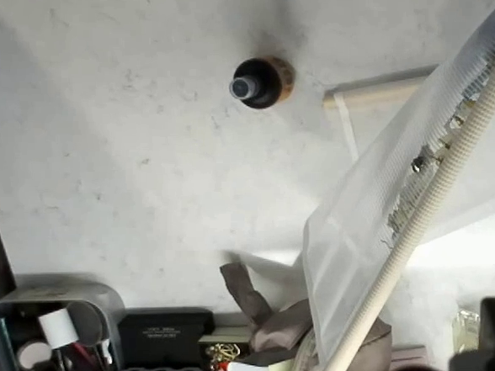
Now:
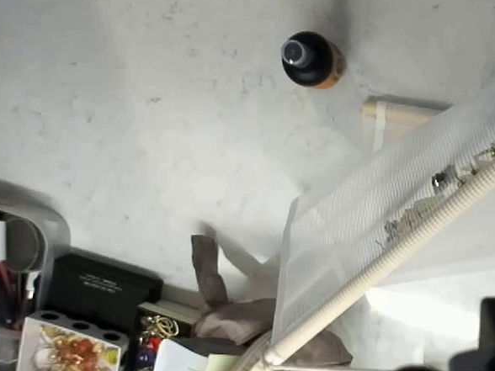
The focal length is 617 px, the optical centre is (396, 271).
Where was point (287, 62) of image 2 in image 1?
[239, 98]
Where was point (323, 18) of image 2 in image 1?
[260, 36]
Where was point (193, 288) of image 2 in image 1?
[237, 310]
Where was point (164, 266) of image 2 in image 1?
[208, 298]
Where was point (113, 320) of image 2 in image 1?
[183, 359]
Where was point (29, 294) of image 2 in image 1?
[109, 360]
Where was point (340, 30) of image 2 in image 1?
[279, 42]
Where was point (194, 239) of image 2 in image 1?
[223, 269]
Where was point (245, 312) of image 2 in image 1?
[286, 320]
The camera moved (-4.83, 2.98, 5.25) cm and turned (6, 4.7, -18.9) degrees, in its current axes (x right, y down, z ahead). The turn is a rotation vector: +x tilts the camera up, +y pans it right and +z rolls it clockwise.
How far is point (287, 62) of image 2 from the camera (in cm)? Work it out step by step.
Same point in image 1: (239, 98)
Lens distortion: small
Without the rotation = (239, 98) rotated by (-6, -4.7, 18.9) degrees = (244, 113)
Parallax in y = 113 - 62 = 51 px
Pixels from centre = 113 - 271 = -158 px
Depth = (focal length * move down - pixels from centre * move ahead) / parallax = (617 * 2.98 - (-158) * 5.25) / 51 = (1838.66 - (-829.5)) / 51 = 2668.16 / 51 = 52.3 cm
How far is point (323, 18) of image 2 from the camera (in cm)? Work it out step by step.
Same point in image 1: (260, 36)
Lens distortion: small
Without the rotation = (260, 36) rotated by (-6, -4.7, 18.9) degrees = (285, 65)
Parallax in y = 65 - 18 = 47 px
Pixels from centre = 65 - 271 = -206 px
Depth = (focal length * move down - pixels from centre * move ahead) / parallax = (617 * 2.98 - (-206) * 5.25) / 47 = (1838.66 - (-1081.5)) / 47 = 2920.16 / 47 = 62.1 cm
